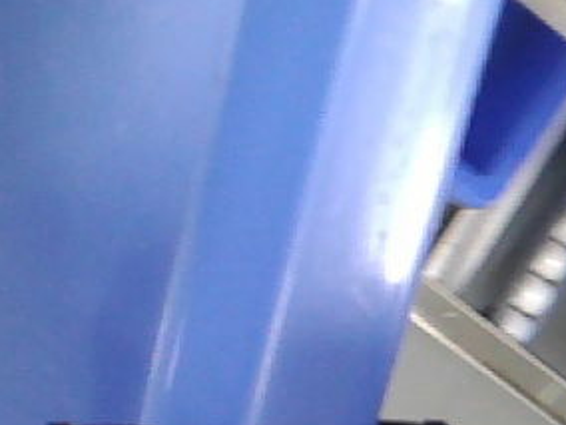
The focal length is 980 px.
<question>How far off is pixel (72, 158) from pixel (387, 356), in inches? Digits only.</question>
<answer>2.2</answer>
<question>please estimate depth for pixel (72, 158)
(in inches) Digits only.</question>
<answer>5.2</answer>
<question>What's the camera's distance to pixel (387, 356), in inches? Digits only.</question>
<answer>3.9</answer>
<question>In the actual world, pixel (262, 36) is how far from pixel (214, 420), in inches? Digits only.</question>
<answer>1.8</answer>
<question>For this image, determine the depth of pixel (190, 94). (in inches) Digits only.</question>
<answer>5.2</answer>
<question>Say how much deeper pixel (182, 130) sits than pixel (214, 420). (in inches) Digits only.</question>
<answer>1.1</answer>
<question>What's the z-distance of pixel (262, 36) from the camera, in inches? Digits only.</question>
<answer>4.8</answer>
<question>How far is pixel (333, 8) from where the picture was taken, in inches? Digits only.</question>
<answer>4.0</answer>
